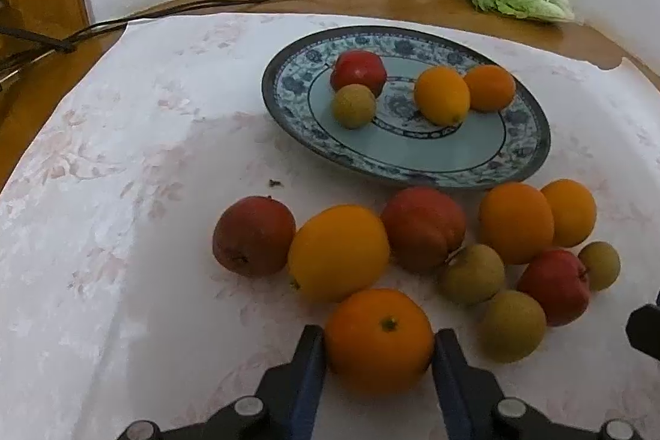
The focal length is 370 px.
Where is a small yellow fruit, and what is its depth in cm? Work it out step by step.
Position in the image: (352, 104)
Edges: (333, 116), (373, 96)
Span in pixels = sqrt((373 - 333)^2 + (116 - 96)^2) = 45 px
True span: about 2.3 cm
Distance = focal length * true span / span in pixels = 370 * 2.3 / 45 = 18.9 cm
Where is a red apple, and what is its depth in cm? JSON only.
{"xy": [556, 278], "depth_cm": 12.9}
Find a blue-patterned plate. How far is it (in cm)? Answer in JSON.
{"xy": [489, 150], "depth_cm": 19.9}
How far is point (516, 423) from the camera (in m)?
0.070
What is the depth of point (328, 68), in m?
0.226
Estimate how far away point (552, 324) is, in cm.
13.2
